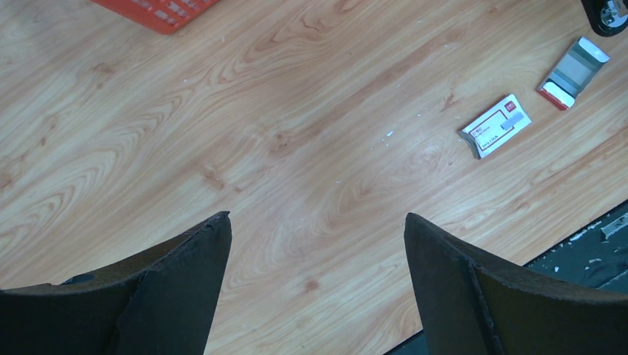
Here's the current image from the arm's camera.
Q: Is the small labelled box at (504, 120) small enough across to fit a 0.61 in opening?
A) Yes
B) No
A: B)
Q: What length does the small labelled box at (504, 120) have? Round it.
A: 3 in
Q: Need depth of the small labelled box at (504, 120) from the camera.
A) 7 in
B) 4 in
C) 14 in
A: C)
